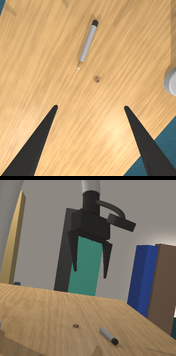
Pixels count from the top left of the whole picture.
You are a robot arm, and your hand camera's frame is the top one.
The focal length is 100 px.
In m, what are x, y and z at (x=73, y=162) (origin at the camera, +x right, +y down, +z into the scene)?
(-0.052, 0.267, 0.344)

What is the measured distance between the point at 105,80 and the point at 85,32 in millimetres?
136

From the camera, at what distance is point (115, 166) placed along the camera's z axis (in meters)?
0.364

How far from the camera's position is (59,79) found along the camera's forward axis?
0.859ft

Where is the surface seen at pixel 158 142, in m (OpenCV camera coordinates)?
(0.940, 0.727, 1.295)

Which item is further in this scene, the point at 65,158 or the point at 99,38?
the point at 65,158

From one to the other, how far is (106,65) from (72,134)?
241 mm

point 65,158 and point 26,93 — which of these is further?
point 65,158

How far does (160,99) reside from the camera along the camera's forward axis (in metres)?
0.304

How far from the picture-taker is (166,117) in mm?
324

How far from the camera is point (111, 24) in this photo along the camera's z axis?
0.774 feet

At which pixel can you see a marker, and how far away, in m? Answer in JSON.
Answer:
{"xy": [88, 42], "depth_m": 0.231}

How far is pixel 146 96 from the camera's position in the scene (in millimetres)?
297

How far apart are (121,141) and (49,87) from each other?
0.301 meters

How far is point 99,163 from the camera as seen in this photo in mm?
354

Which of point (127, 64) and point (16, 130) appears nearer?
point (127, 64)

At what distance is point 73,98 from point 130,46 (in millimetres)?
209

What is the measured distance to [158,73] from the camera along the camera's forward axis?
280 millimetres

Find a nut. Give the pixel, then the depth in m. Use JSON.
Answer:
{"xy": [98, 81], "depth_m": 0.266}
